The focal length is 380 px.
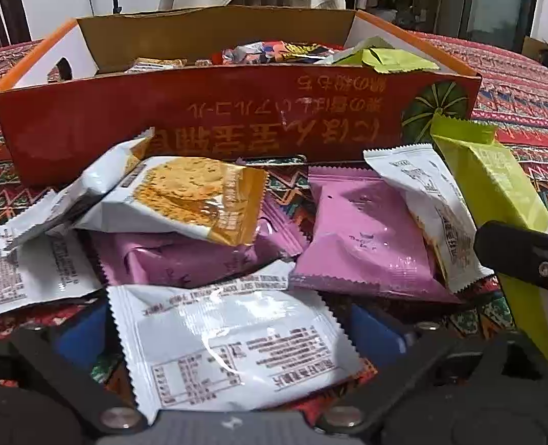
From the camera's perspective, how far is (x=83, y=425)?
0.184ft

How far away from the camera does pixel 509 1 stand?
1994 mm

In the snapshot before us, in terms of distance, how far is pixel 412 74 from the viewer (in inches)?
8.67

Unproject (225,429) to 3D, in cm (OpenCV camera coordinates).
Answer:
(-0.7, 3.5, 5.7)

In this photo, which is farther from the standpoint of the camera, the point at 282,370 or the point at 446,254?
the point at 446,254

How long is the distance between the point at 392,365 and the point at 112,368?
0.106 meters

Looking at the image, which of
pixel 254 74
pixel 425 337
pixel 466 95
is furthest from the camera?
pixel 466 95

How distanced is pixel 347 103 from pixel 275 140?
5.1cm

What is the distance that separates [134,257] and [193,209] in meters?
0.032

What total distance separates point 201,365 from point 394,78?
197 mm

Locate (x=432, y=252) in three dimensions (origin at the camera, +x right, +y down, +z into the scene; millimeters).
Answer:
(74, 14, 168)

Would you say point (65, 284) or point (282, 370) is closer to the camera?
point (282, 370)

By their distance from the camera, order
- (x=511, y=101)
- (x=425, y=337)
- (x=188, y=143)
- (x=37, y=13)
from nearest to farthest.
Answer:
(x=425, y=337) < (x=188, y=143) < (x=511, y=101) < (x=37, y=13)

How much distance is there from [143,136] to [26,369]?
6.01 inches

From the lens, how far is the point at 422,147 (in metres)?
0.207

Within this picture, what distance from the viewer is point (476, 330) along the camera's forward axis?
0.520 feet

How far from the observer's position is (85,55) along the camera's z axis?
343 mm

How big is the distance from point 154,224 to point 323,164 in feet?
0.463

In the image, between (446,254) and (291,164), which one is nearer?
(446,254)

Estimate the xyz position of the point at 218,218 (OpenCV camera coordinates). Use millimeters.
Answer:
(-23, -1, 155)

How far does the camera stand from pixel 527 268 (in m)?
0.111

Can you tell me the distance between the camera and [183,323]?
0.128 meters

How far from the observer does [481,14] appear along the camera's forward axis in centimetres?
209.6
